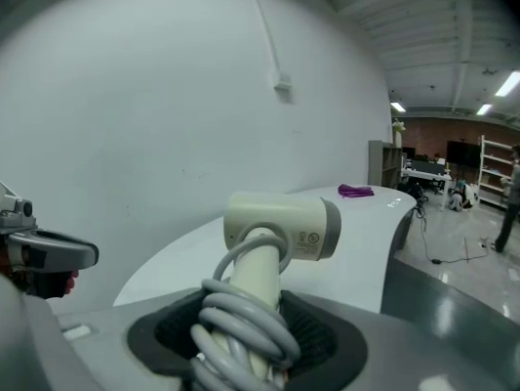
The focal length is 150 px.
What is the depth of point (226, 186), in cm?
62.4
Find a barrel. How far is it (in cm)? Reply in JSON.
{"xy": [284, 225], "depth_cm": 10.8}
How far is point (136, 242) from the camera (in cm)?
51.2
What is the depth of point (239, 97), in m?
0.53
